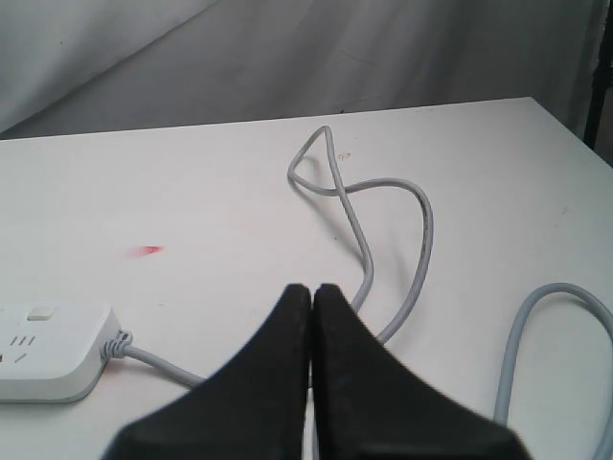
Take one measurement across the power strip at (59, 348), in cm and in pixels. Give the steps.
Real span ≈ 6.8 cm
Opposite edges: (59, 303), (59, 402)
Apparent span = 402 − 303 = 99 px
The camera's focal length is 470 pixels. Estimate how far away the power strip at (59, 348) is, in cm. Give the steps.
Depth = focal length × real span / apparent span = 470 × 6.8 / 99 = 32.3 cm
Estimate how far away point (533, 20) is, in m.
0.874
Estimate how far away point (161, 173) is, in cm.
56.2
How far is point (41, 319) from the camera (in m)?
0.337
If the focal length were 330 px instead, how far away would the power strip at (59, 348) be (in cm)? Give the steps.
Depth = focal length × real span / apparent span = 330 × 6.8 / 99 = 22.7 cm
